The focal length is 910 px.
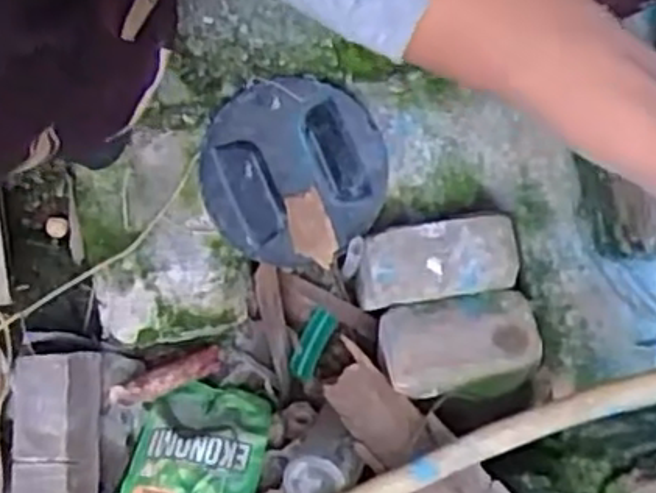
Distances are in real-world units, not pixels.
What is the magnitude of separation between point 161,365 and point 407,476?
0.694 ft

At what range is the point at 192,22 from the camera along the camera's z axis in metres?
0.654

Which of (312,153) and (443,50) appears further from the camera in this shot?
(312,153)

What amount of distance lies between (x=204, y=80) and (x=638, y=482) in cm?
40.6

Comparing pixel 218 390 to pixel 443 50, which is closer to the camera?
pixel 443 50

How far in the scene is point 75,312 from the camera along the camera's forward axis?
693 millimetres

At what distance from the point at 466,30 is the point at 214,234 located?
0.349 m

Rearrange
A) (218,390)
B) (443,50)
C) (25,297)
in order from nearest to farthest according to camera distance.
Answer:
(443,50)
(25,297)
(218,390)

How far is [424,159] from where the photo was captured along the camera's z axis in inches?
27.62

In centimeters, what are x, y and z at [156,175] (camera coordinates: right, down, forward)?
(-13.0, -5.4, 68.1)

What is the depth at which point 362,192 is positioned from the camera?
68.8cm

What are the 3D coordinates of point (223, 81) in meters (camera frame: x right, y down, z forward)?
(-0.078, -0.124, 0.677)

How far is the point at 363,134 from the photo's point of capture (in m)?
0.690

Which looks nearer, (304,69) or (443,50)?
(443,50)

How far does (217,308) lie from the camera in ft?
2.214

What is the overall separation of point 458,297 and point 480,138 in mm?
124

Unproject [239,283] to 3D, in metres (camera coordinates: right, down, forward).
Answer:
(-0.067, 0.028, 0.685)

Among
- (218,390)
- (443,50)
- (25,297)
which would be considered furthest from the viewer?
(218,390)

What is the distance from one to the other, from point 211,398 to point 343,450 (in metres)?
0.139

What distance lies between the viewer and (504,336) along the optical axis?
665 mm

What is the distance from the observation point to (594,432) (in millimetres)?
676

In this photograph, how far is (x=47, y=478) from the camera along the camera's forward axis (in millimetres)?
639

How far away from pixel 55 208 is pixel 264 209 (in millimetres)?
162
